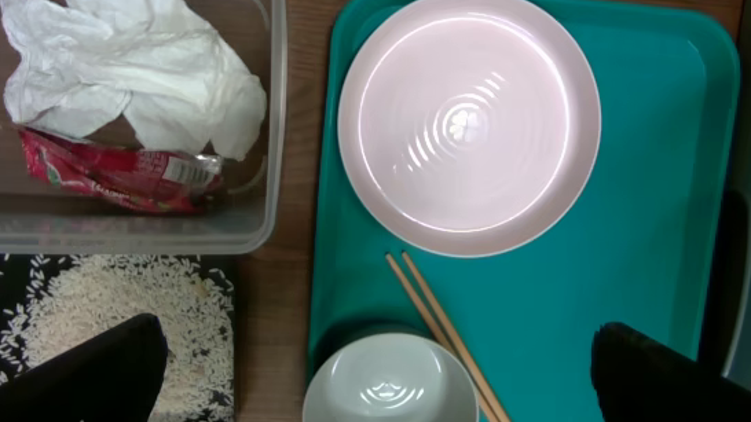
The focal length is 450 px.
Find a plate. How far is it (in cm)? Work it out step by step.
Pixel: (469, 117)
Endpoints: (339, 123), (600, 123)
Size in the image = 600 - 339 = 261 px
Physical size ≈ 18.6 cm
Depth = focal length * physical size / size in the image = 450 * 18.6 / 261 = 32.1 cm
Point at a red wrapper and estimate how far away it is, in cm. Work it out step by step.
Pixel: (149, 180)
Endpoints: (26, 161), (215, 189)
Size in the image = sqrt((215 - 26)^2 + (189 - 161)^2) = 191 px
Physical size ≈ 12.4 cm
Depth = focal length * physical size / size in the image = 450 * 12.4 / 191 = 29.2 cm
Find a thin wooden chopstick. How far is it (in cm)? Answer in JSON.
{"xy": [394, 263], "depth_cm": 33.6}
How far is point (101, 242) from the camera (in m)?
0.228
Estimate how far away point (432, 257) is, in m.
0.340
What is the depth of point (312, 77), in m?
0.324
